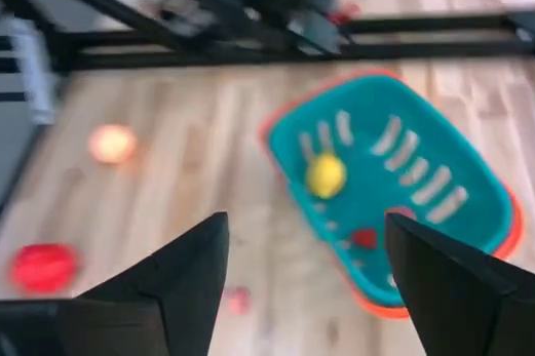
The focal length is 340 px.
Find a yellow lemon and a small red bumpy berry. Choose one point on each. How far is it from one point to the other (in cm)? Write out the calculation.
Yellow lemon: at (325, 174), depth ≈ 37.5 cm
Small red bumpy berry: at (44, 263), depth ≈ 36.2 cm
Gap in the image plane ≈ 32.3 cm
Depth gap = 37.5 - 36.2 = 1.3 cm
Straight-line distance = sqrt(gap in the image plane^2 + depth gap^2) = sqrt(32.3^2 + 1.3^2) = 32.3 cm
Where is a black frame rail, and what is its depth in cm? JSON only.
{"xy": [533, 41], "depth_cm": 44.5}
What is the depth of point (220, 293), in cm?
9.2
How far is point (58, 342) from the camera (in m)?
0.035
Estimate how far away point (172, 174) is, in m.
0.445
